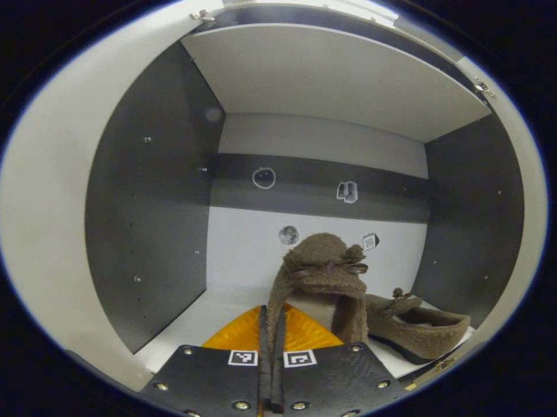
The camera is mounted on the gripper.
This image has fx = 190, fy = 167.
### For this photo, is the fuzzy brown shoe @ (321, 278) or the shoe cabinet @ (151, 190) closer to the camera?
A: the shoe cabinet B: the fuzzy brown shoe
B

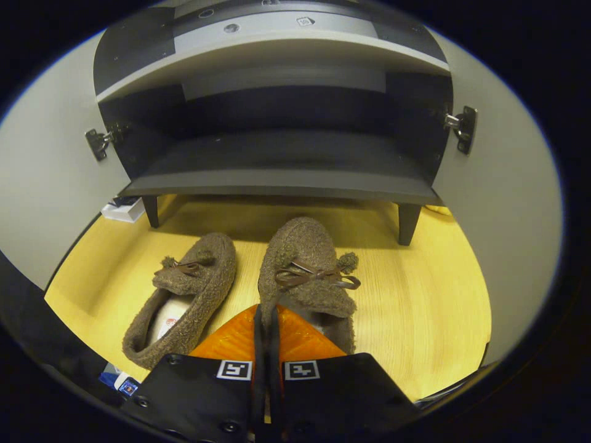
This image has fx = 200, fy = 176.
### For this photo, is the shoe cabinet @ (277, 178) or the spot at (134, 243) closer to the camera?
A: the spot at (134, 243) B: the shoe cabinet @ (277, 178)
B

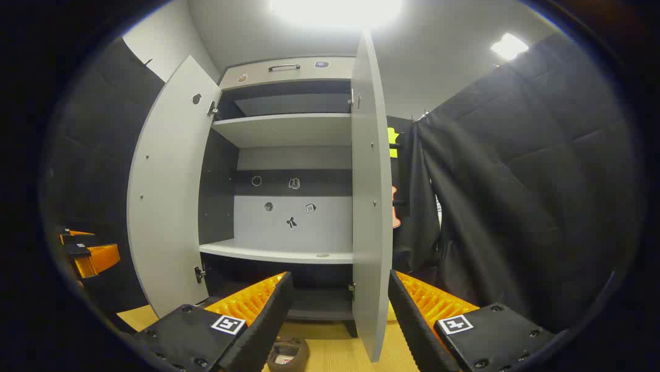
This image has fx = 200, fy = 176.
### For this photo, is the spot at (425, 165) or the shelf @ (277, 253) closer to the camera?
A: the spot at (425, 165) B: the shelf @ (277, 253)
B

